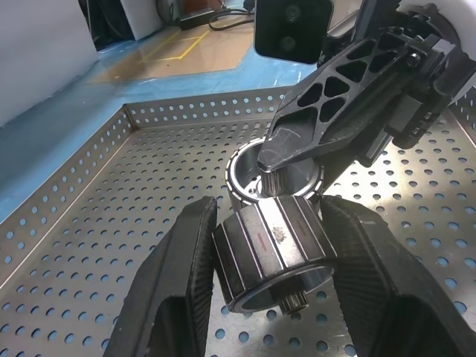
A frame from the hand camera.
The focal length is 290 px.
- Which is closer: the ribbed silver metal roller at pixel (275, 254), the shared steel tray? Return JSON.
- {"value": "ribbed silver metal roller"}
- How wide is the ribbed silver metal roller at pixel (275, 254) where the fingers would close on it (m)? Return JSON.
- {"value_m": 0.034}
